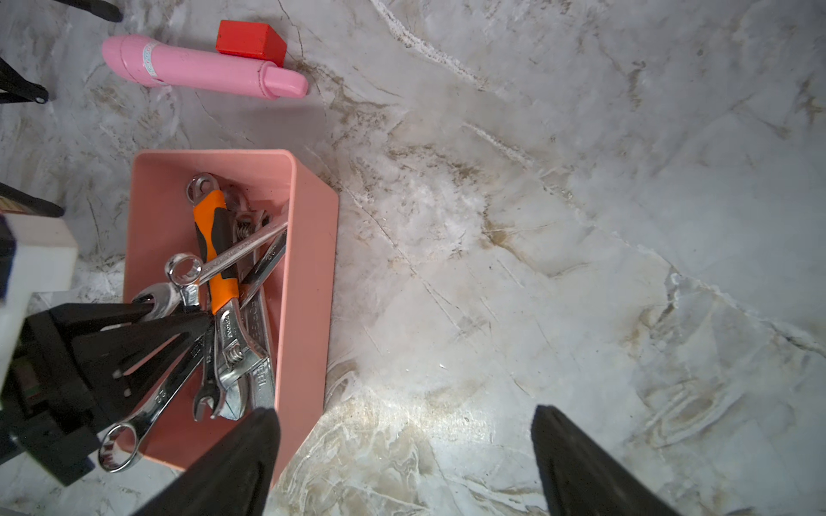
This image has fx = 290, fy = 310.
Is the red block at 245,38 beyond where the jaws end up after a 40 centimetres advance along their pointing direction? no
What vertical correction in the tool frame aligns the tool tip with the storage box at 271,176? Shift 3.2 centimetres up.
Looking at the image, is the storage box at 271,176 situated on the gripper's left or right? I'd say left.
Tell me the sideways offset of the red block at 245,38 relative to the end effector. Close to 15.8 centimetres left.
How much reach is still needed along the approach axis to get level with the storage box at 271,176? The storage box at 271,176 is 19.7 centimetres ahead.
